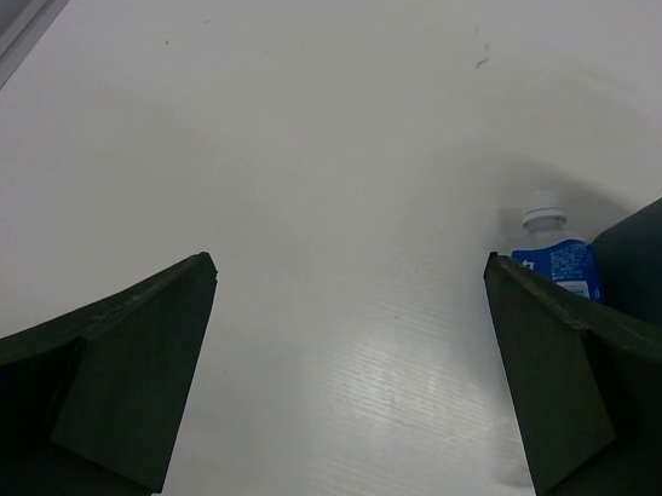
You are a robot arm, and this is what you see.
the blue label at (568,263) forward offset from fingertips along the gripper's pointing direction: 4 inches
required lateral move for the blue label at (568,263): right
